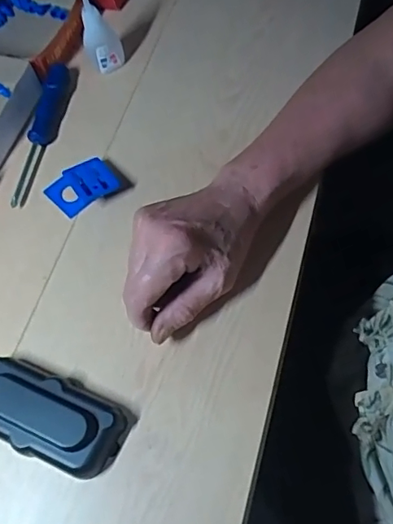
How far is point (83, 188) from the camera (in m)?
0.434
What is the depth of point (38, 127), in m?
0.458
